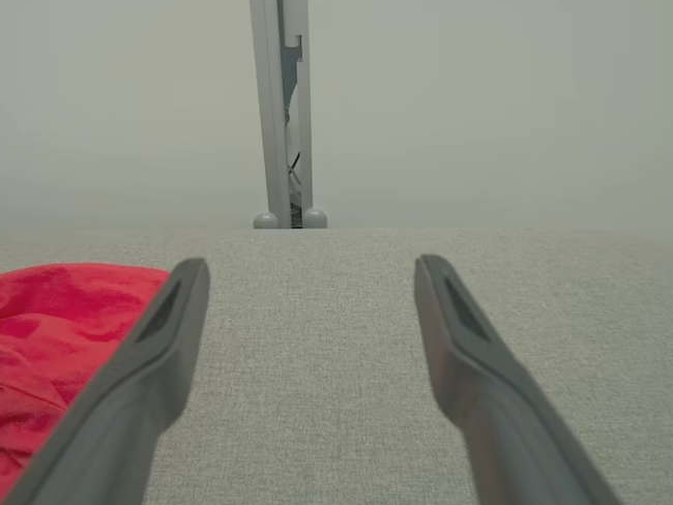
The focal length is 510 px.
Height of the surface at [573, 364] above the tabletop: 0 mm.
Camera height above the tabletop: 222 mm.
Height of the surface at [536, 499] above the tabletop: 168 mm.
